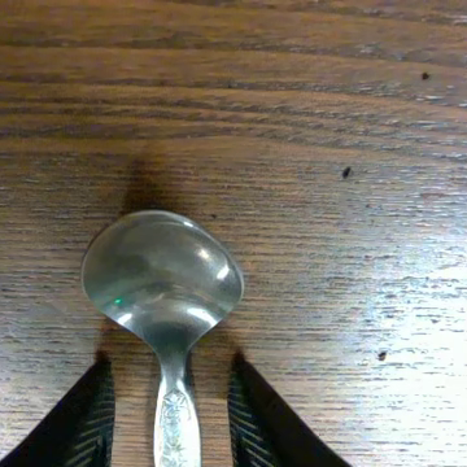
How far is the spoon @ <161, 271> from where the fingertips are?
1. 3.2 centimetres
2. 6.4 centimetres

1

